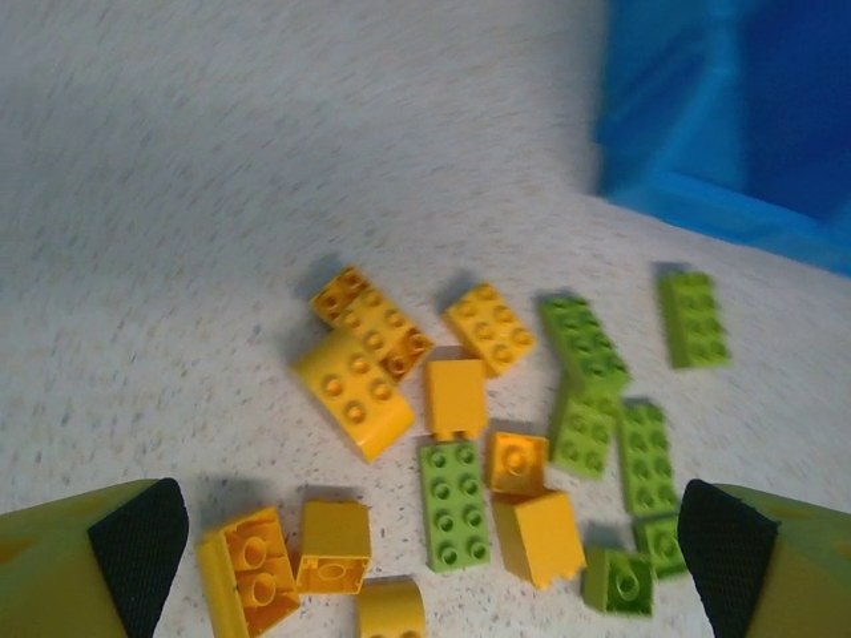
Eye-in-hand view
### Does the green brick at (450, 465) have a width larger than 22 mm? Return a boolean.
true

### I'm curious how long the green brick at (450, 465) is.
Roughly 64 mm.

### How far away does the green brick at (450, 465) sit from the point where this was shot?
276 mm or so.

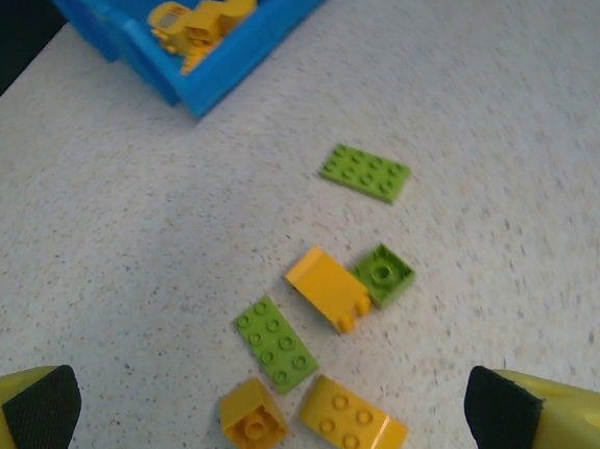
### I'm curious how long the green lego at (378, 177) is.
Roughly 62 mm.

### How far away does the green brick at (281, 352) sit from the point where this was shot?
280 mm or so.

